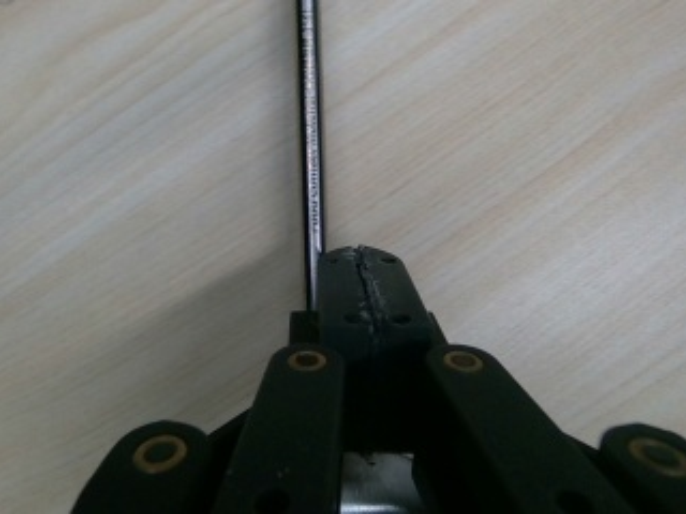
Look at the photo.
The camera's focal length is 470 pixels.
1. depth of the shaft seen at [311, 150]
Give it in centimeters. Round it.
12 centimeters
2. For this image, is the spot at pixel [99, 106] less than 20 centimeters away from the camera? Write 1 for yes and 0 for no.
1
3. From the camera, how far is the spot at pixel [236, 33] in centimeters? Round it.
13 centimeters
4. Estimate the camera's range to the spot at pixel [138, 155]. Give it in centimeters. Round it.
12 centimeters
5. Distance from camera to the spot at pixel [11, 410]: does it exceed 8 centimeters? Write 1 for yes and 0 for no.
1
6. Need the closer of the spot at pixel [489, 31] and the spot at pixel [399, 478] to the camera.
the spot at pixel [399, 478]
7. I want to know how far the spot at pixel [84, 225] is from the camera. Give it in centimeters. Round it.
12 centimeters
